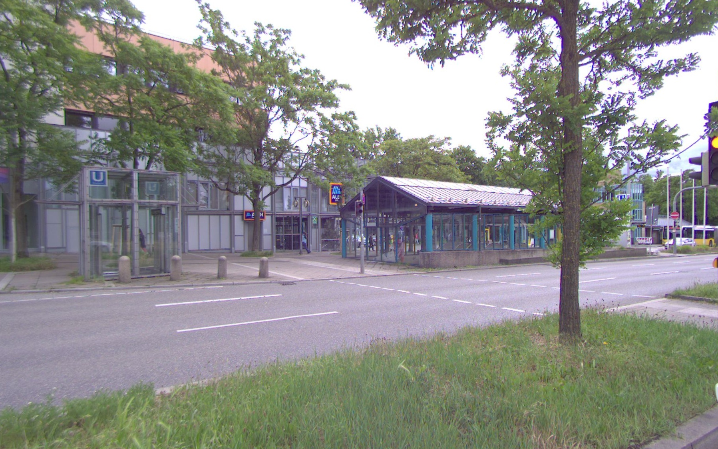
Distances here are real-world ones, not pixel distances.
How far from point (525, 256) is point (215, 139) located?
21.2m

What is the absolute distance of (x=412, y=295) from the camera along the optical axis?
957 centimetres

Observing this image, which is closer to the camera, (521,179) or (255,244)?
(521,179)

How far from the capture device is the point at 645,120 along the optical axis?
4.34 m

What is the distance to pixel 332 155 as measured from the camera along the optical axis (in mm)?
25829

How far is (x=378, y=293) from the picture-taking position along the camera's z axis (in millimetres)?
10064

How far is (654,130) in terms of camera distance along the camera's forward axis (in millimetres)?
4102

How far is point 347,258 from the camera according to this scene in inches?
867

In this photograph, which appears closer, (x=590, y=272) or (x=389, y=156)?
(x=590, y=272)

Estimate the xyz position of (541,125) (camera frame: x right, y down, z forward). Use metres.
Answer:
(1.89, -0.99, 4.13)

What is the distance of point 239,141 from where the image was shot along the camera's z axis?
24.9 meters

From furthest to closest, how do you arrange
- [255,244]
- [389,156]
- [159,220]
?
[389,156]
[255,244]
[159,220]

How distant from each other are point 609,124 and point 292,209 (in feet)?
96.0

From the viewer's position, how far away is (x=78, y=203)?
12625mm

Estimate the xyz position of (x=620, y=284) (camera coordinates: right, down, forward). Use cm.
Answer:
(740, 163, 1123)

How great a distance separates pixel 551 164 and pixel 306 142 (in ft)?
66.2

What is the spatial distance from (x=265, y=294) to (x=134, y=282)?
4.83 meters

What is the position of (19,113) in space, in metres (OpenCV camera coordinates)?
(-12.28, -3.84, 14.10)

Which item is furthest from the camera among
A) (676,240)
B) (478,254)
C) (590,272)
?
(676,240)

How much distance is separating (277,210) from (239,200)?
10.5ft

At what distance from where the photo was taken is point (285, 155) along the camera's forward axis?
27983 millimetres

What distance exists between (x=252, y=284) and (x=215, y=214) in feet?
59.3
